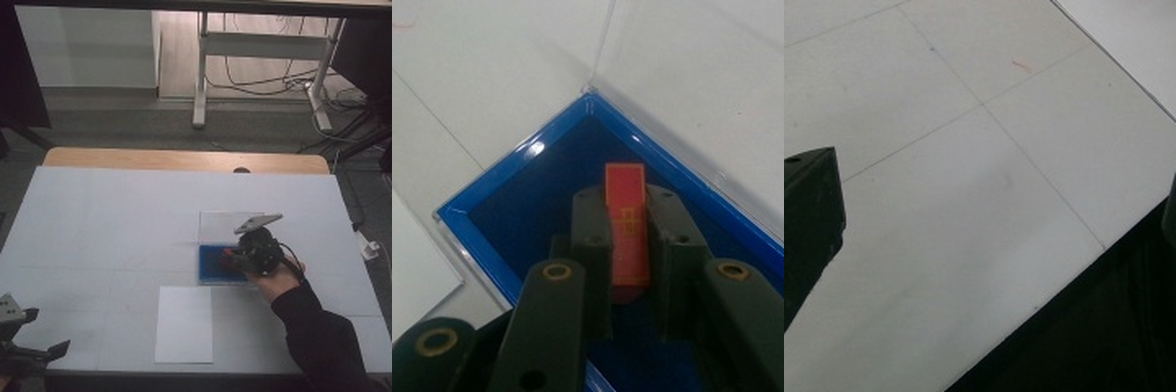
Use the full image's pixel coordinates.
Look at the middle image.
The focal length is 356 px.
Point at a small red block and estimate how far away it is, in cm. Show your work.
Location: (626, 224)
Edges: (624, 163), (630, 298)
Apparent size = √((630 - 624)² + (298 - 163)²) = 135 px
Physical size ≈ 3.8 cm
Distance = focal length × physical size / apparent size = 356 × 3.8 / 135 = 10.0 cm
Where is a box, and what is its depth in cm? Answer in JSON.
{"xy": [523, 203], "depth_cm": 13.6}
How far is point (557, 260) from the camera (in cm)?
7.6
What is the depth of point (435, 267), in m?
0.142
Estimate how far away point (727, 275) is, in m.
0.070
